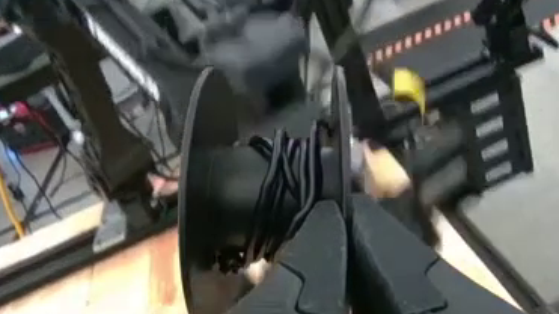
I need to know if the spot at (x=226, y=190) is closer than 8 cm to the camera.
Nope
Which has the larger depth value, the spot at (x=210, y=145) or the spot at (x=406, y=36)?
The spot at (x=406, y=36)
Determine whether the spot at (x=490, y=79) is located at a distance greater than 100 cm from the camera.
Nope
what's the real distance the spot at (x=406, y=36) to the spot at (x=210, y=145)
Roughly is fine.
286 cm
How far into the scene is the spot at (x=455, y=24), counting from the camera? Roughly is fine.
268 cm
how far away is the spot at (x=228, y=68) from the camera in this shot
Roughly is fine.
29 cm
The spot at (x=455, y=24) and the spot at (x=547, y=246): distance? Roughly is fine.
171 cm
i need the depth for the spot at (x=547, y=246)
Roughly is fine.
130 cm
